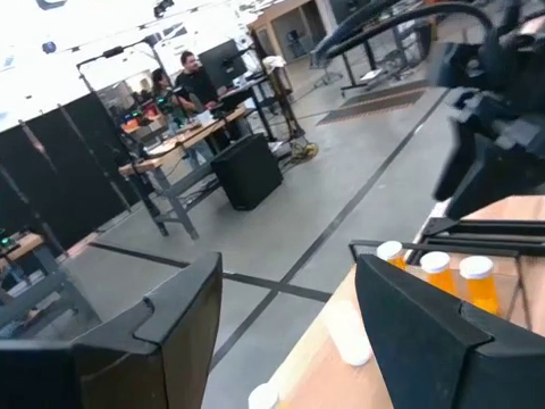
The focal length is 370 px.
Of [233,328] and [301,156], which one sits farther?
[301,156]

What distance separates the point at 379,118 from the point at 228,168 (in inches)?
78.98

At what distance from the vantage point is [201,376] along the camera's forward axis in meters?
0.081

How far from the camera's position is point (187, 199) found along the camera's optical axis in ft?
12.508

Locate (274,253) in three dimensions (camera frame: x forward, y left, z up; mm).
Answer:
(2644, -10, -354)

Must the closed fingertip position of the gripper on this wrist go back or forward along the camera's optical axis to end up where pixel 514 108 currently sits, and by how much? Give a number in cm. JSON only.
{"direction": "forward", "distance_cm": 19.6}

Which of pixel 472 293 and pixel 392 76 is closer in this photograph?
pixel 472 293

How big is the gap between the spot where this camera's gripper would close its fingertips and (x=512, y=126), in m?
0.271

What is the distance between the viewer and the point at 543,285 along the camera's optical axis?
21.53 inches

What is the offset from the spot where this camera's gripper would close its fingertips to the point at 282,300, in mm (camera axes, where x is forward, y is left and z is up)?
(2038, -48, -540)

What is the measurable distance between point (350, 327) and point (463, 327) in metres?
0.318

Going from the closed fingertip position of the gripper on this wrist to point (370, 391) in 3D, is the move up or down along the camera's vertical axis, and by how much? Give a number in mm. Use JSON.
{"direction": "down", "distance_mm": 156}

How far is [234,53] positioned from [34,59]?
7.675 ft

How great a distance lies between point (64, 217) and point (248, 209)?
7.462ft

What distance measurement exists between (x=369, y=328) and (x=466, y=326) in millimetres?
33

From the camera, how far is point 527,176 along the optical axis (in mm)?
313

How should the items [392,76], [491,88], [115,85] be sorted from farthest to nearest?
[392,76] > [115,85] > [491,88]

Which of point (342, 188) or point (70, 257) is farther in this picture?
point (70, 257)

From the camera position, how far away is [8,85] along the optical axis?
402.6 cm

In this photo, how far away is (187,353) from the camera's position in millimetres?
70

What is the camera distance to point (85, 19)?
4.506m

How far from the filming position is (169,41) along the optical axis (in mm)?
4668

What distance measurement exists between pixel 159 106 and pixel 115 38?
2.084 m

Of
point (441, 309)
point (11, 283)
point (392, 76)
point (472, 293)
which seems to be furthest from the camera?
point (392, 76)

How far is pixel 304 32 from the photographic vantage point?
18.623 feet

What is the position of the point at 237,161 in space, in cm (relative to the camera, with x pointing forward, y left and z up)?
(332.5, 31.5, 38.4)

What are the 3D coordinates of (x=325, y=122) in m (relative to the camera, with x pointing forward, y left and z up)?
(5.118, -0.725, 1.138)
